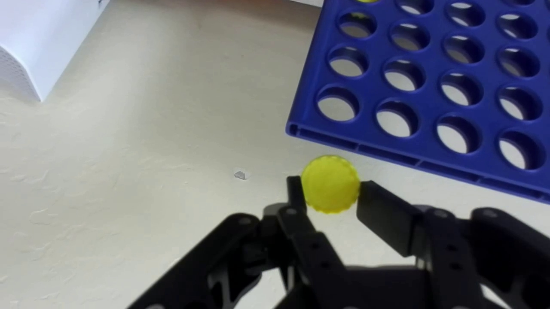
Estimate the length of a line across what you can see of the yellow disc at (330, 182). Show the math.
Real span ≈ 3.0 cm
Opposite edges: (325, 155), (336, 212)
Span in the image = √((336 − 325)² + (212 − 155)²) = 58 px
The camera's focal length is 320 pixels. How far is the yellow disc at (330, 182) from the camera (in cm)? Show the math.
Depth = focal length × real span ÷ span in the image = 320 × 3.0 ÷ 58 = 16.6 cm
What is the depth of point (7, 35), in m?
0.264
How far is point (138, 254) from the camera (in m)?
0.316
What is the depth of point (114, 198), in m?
0.335
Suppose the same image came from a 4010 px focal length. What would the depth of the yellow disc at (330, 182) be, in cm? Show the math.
Depth = focal length × real span ÷ span in the image = 4010 × 3.0 ÷ 58 = 207.4 cm
